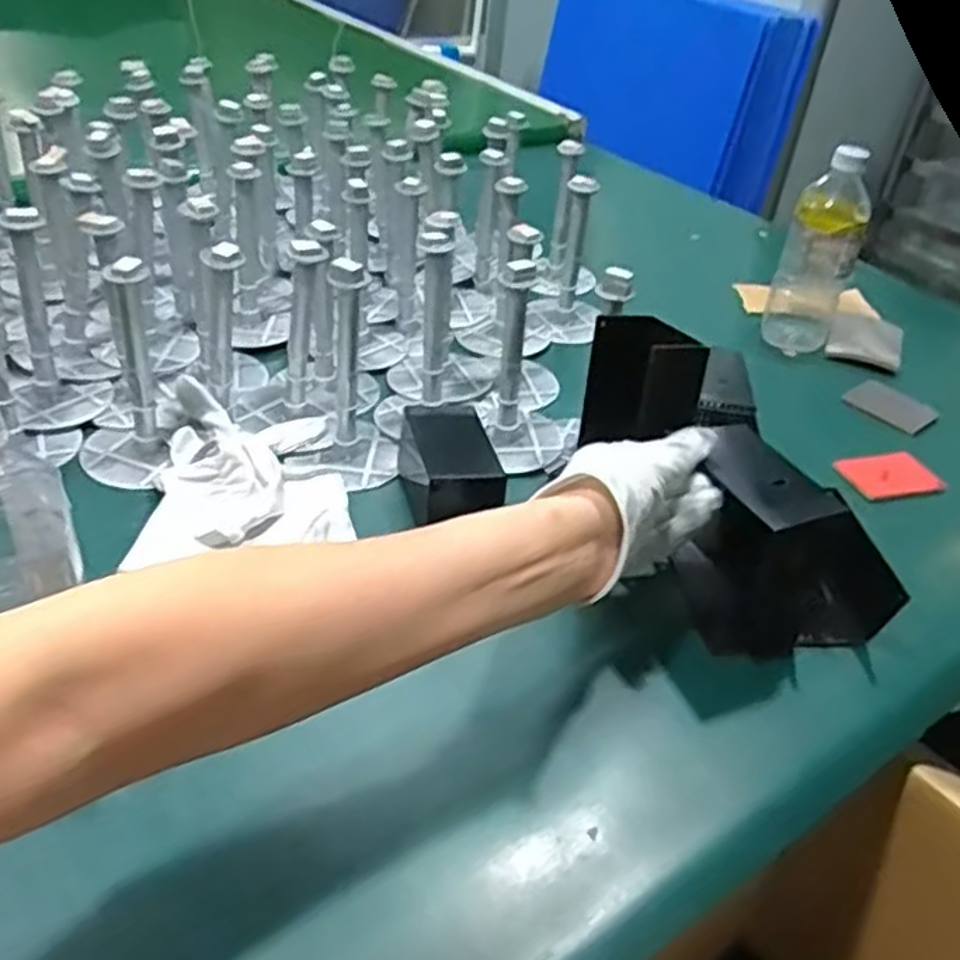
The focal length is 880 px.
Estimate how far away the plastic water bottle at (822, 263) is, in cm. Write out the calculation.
Endpoints: (856, 145), (784, 355)
Real size ≈ 22.1 cm
Apparent size = √((856 - 784)² + (355 - 145)²) = 222 px
Depth = focal length × real size / apparent size = 880 × 22.1 / 222 = 87.6 cm
